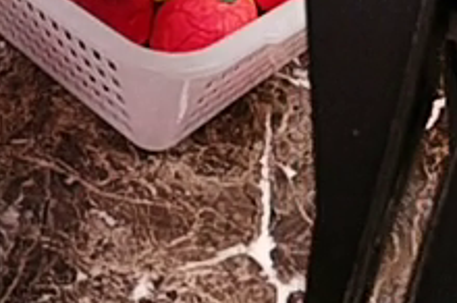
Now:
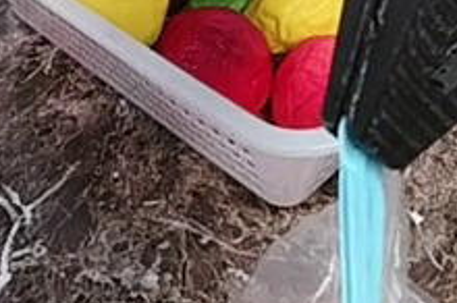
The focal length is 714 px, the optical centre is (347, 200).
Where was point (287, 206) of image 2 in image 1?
[156, 151]
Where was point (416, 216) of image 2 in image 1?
[289, 171]
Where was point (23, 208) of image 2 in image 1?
out of view
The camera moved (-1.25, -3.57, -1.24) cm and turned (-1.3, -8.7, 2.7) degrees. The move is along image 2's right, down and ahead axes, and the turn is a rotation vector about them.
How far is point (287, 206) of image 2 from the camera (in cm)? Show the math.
Same point in image 1: (156, 151)
Lens distortion: too large to triangulate
Depth by eye ≈ 41.1 cm
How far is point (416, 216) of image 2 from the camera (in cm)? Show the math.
Same point in image 1: (289, 171)
Lens distortion: small
Without the rotation = (289, 171) rotated by (1.3, 8.7, -2.7) degrees = (396, 155)
Shift in y = 155 − 216 = -61 px
Pixels from centre = 155 − 200 = -45 px
Depth = (focal length × move down − pixels from centre × move ahead) ÷ shift = (714 × (-3.57) − (-45) × (-1.24)) ÷ (-61) = (-2548.98 − 55.8) ÷ (-61) = -2604.78 ÷ (-61) = 42.7 cm
